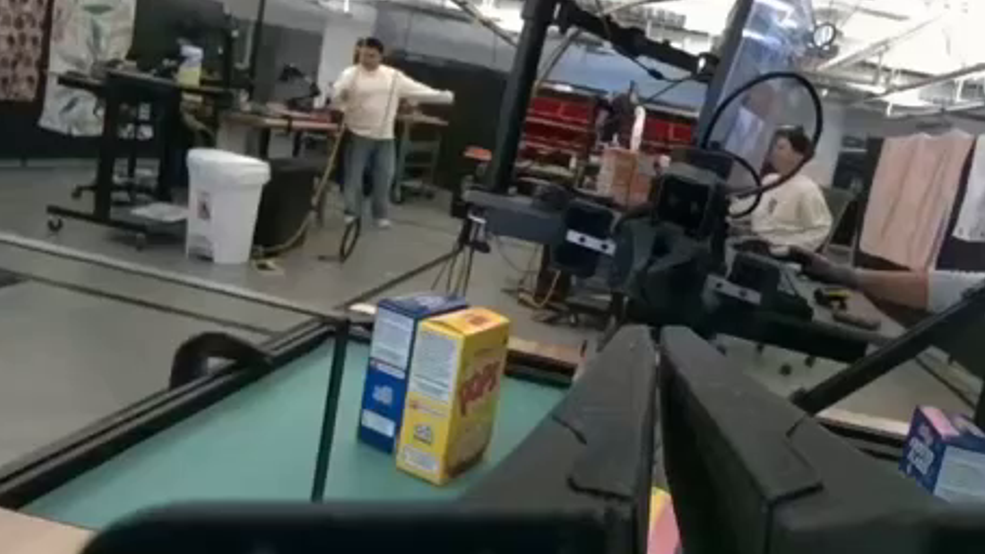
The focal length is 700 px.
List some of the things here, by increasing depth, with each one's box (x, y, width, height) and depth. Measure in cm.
- yellow cereal box: [396, 307, 113, 178], 52.3 cm
- blue cereal box: [357, 292, 108, 160], 56.4 cm
- white trash bin: [186, 149, 85, 115], 376.8 cm
- black trash bin: [253, 158, 70, 91], 422.3 cm

